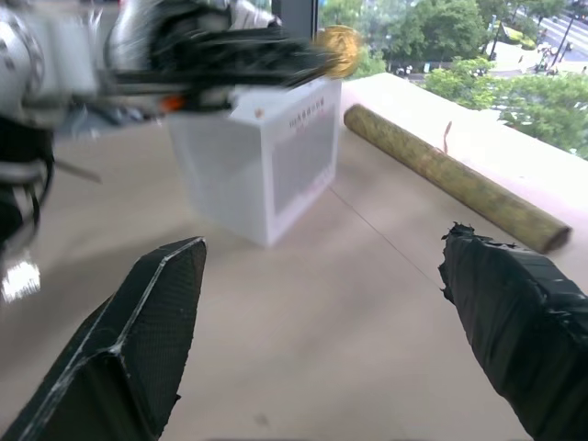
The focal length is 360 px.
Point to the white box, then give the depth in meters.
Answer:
(266, 166), 0.339 meters

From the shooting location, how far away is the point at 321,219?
44.3 centimetres

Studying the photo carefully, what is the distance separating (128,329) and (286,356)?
0.847 feet

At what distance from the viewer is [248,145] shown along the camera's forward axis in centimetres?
33.0

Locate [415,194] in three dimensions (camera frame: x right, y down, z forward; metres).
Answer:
(0.172, -0.032, 0.490)

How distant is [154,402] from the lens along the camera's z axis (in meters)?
0.069

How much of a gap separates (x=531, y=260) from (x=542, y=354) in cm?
1.9

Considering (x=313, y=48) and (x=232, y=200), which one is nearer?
(x=313, y=48)

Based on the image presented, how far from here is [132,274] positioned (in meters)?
0.073

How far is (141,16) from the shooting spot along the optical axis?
19.8 cm

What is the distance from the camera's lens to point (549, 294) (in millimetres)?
65

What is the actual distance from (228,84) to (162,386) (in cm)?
15.6

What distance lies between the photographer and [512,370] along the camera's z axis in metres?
0.072

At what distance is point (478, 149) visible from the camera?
1.847ft

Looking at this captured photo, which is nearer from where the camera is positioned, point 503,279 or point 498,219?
point 503,279

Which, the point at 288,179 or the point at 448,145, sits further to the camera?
the point at 448,145

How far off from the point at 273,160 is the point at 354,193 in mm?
177

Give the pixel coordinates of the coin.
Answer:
(338,50)

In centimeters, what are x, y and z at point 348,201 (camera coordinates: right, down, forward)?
(7.8, -2.2, 47.3)

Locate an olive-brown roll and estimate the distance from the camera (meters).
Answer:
[449,174], 0.478 meters
